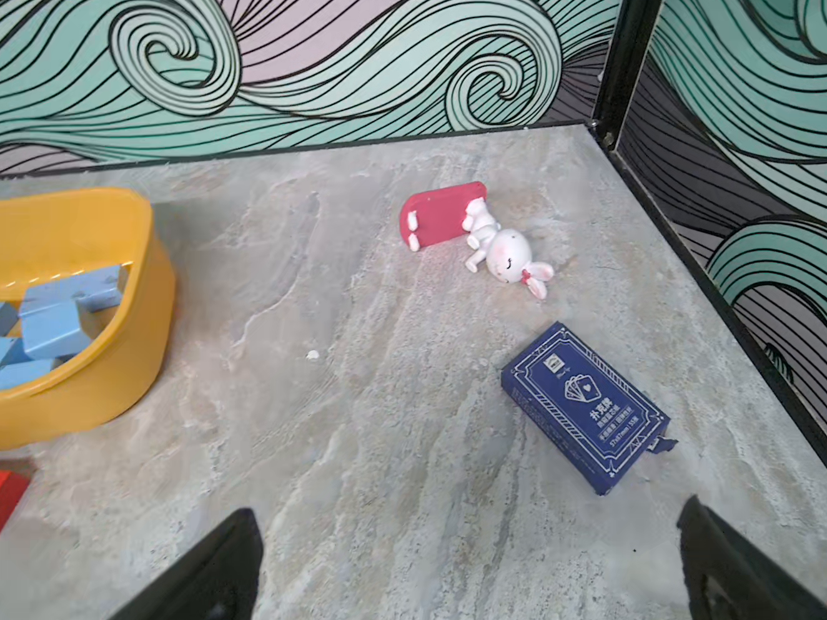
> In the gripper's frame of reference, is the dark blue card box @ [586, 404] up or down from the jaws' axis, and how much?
3.7 inches down.
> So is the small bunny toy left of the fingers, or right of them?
Right.
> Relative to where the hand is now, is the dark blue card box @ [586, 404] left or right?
Right.
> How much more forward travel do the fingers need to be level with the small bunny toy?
About 10.0 inches.
